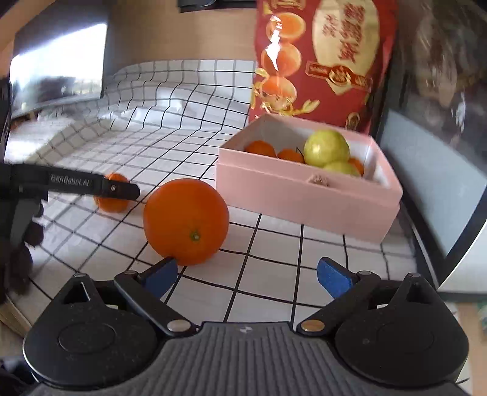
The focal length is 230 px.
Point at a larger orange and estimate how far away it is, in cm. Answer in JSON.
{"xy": [186, 219], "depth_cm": 15.7}
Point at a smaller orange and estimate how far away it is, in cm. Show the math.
Position in the image: (261, 147)
Edge pixels: (248, 145), (274, 150)
Apparent size = sqrt((274 - 248)^2 + (150 - 145)^2) = 26 px
Physical size: about 3.7 cm
Depth = focal length * physical size / apparent size = 230 * 3.7 / 26 = 32.7 cm
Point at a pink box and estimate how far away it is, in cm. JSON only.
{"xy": [354, 206], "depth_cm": 20.7}
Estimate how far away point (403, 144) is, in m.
0.28
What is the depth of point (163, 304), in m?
0.07
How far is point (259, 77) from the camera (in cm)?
40.7
